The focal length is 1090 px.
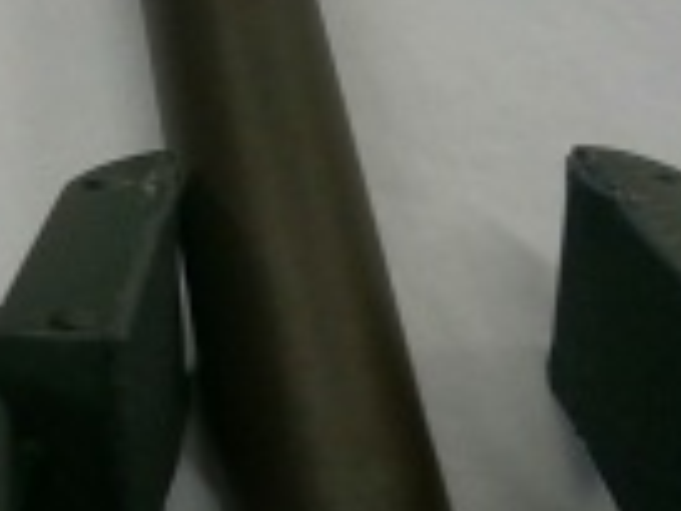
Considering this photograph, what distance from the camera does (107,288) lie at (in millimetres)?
74

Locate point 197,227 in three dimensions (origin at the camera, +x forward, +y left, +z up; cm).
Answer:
(9.6, 1.3, 0.2)

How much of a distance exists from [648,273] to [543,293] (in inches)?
1.23

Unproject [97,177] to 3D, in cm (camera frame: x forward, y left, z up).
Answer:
(9.2, 2.1, 0.7)

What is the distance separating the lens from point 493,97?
0.122 meters

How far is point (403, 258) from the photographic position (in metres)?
0.114

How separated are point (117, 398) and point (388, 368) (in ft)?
0.084

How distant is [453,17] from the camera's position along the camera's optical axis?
5.01 inches

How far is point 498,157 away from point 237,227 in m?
0.037

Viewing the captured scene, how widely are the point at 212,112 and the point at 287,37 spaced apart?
11 mm

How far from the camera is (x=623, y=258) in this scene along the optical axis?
0.084 meters

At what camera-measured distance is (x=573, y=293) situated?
0.093m

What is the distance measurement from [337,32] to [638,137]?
36 millimetres

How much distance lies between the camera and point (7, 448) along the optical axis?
0.064m

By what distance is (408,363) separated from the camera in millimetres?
90

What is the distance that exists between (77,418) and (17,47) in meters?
0.070

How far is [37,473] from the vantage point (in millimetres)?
70

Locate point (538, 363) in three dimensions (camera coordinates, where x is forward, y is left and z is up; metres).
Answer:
(0.108, -0.019, -0.011)
